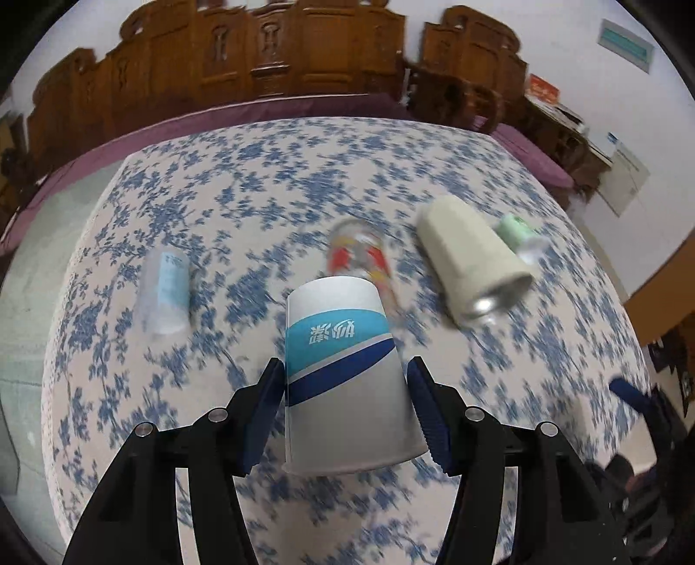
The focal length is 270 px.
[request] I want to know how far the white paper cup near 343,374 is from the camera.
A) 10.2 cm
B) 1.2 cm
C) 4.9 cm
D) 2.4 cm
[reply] A
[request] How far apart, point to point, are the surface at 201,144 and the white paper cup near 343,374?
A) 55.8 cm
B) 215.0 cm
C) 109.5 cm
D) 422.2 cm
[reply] A
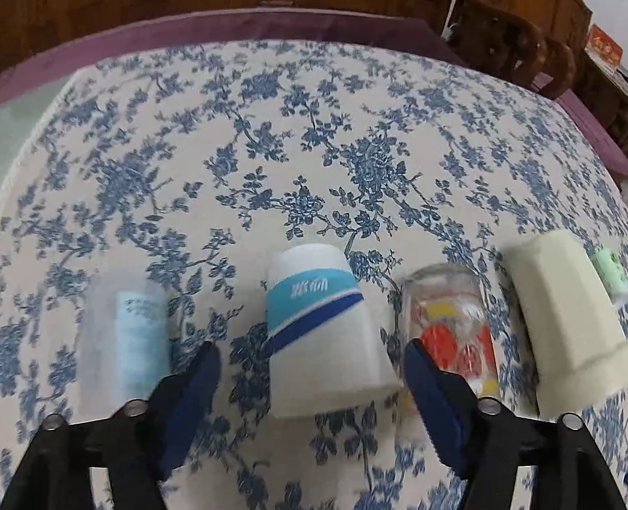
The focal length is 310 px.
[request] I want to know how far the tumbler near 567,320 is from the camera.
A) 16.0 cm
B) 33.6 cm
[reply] A
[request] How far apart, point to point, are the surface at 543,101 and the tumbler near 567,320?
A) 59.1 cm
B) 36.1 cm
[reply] A
